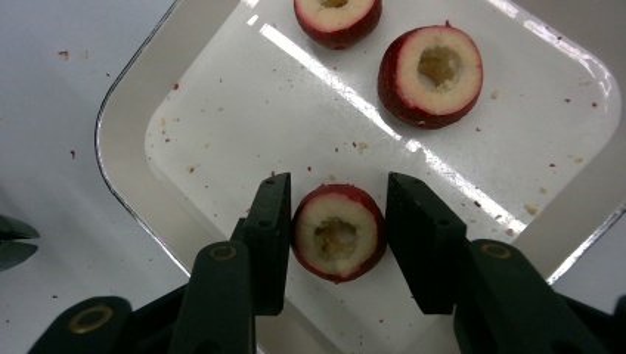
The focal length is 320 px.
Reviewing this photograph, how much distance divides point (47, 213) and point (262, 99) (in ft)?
0.38

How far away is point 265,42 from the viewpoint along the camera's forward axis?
12.5 centimetres

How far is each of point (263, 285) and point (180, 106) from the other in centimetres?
9.4

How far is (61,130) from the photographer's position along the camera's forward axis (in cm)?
14.7

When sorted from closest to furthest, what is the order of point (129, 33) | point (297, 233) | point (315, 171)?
point (297, 233) < point (315, 171) < point (129, 33)

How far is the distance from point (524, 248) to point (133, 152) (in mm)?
146

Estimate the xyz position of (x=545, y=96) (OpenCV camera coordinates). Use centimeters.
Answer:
(7.6, -2.6, 10.4)

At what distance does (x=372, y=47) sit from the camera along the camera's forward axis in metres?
0.12

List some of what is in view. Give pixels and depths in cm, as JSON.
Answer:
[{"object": "shallow metal tray", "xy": [121, 103], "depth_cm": 12.4}, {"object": "cored red fruit", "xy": [338, 233], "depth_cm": 8.9}]

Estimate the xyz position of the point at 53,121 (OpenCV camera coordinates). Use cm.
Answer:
(-12.0, -2.6, 14.8)

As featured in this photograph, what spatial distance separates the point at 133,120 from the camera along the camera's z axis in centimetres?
13.0

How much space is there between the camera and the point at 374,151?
0.11 metres

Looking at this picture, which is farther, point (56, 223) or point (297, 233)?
point (56, 223)

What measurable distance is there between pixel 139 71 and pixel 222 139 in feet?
0.13

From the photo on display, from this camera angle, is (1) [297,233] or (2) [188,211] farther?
(2) [188,211]

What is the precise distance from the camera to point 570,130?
102mm

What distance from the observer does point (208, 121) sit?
128mm

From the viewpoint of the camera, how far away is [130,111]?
12.8cm
